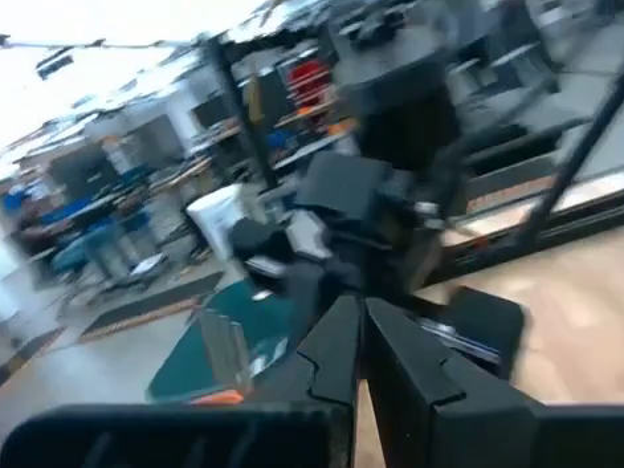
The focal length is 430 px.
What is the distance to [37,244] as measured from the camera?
445.3cm

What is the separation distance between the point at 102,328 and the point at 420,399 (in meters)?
4.293

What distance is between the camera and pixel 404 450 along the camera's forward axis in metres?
0.070

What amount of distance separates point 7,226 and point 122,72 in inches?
84.00

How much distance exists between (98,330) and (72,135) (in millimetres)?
2342

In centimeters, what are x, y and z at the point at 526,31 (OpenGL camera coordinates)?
(168.2, 158.6, -331.3)

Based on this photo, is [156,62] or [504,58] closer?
[504,58]

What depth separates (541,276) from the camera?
23.04 inches

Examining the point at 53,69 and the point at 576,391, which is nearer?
the point at 576,391

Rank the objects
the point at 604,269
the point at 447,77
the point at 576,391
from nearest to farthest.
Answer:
the point at 447,77 < the point at 576,391 < the point at 604,269

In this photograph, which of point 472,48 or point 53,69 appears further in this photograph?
point 53,69

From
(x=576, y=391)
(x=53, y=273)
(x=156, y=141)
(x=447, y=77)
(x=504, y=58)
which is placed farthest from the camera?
(x=156, y=141)

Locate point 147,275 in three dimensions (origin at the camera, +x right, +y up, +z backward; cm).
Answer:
(-172.8, -43.5, -454.8)

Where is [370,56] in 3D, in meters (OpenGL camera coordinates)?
(0.036, 0.108, -0.261)

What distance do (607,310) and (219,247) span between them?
12.422 ft

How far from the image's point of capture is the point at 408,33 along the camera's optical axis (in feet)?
0.851

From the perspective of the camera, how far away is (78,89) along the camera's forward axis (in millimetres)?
4791

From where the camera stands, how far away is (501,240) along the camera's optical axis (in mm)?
667

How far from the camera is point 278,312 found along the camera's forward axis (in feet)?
2.342

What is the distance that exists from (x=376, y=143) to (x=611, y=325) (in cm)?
37.4

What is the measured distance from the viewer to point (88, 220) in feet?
13.897

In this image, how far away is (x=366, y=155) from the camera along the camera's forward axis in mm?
282

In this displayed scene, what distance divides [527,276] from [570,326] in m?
0.127
